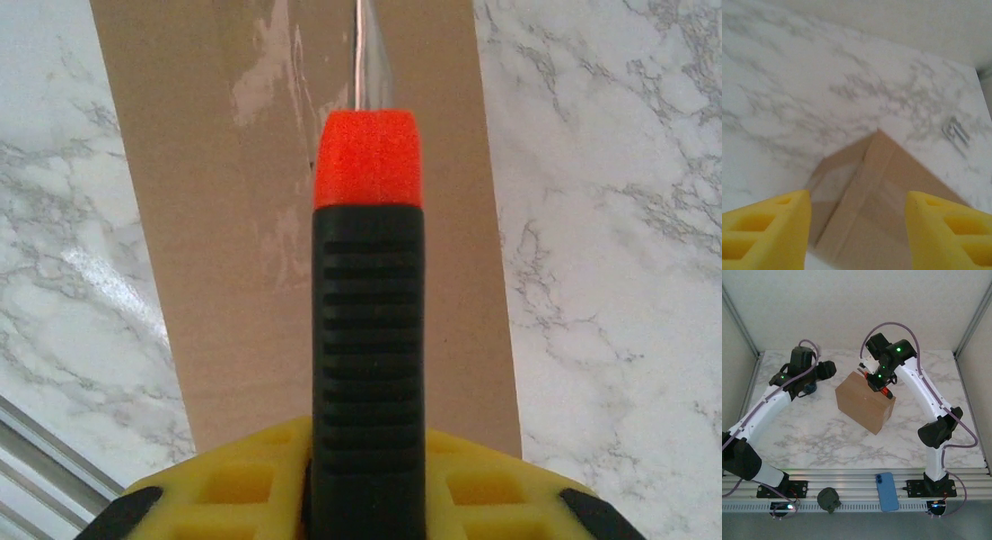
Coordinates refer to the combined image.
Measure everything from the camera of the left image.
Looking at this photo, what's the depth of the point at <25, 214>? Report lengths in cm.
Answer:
32.3 cm
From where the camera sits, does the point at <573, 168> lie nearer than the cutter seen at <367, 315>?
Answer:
nope
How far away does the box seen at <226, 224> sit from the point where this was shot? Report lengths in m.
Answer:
0.165 m
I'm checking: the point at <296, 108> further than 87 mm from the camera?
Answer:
yep
